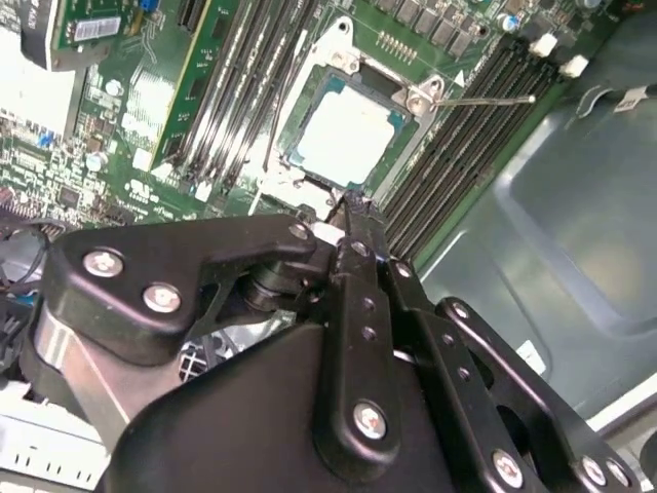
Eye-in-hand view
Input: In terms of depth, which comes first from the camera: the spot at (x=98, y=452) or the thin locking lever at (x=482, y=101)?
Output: thin locking lever at (x=482, y=101)
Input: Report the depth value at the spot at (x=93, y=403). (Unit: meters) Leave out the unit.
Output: 0.064
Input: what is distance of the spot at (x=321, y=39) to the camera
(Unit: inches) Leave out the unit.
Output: 7.9
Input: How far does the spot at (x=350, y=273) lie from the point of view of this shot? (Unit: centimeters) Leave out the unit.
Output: 10.7
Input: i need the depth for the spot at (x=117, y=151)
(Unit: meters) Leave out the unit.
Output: 0.233
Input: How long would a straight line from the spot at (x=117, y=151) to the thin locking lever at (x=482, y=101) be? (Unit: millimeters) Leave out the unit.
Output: 205
